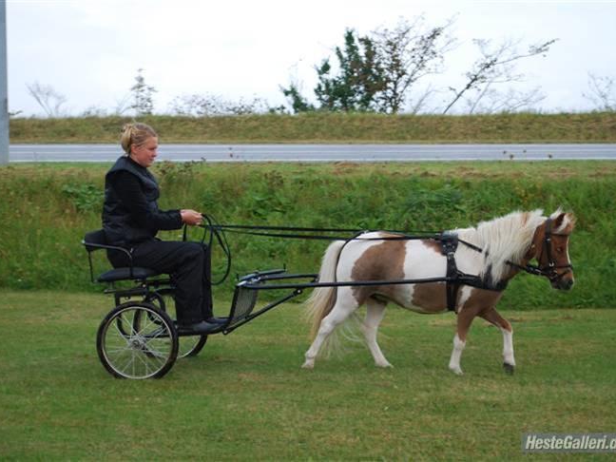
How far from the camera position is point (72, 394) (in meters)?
8.01

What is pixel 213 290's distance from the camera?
527 inches

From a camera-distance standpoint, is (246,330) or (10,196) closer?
(246,330)

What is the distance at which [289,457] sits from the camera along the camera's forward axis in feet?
21.3

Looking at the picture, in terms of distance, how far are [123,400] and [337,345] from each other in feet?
8.03

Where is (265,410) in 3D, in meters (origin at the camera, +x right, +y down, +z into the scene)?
(-0.32, 1.36, 7.57)

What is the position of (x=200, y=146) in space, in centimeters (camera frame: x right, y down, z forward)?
(-221, -173, 2052)

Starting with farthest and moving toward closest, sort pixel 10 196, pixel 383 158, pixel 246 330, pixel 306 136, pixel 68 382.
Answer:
pixel 306 136, pixel 383 158, pixel 10 196, pixel 246 330, pixel 68 382

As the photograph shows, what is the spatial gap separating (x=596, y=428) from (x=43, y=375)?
462cm

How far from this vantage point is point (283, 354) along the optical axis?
9.96m

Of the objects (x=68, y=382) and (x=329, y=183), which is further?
(x=329, y=183)

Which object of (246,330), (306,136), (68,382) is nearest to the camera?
(68,382)

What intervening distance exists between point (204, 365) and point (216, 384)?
0.89 m

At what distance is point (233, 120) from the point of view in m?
23.1

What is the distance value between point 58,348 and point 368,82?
61.8 ft

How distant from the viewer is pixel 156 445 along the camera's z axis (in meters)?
6.68

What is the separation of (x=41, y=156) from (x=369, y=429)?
534 inches

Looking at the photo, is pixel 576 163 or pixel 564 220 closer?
pixel 564 220

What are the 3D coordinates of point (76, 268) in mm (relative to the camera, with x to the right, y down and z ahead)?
(-3255, 528, 14036)

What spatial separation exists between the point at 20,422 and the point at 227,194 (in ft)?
28.1

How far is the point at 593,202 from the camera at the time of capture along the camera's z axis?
14862 mm

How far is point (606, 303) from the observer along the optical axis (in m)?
13.0

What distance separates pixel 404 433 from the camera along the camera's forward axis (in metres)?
6.98
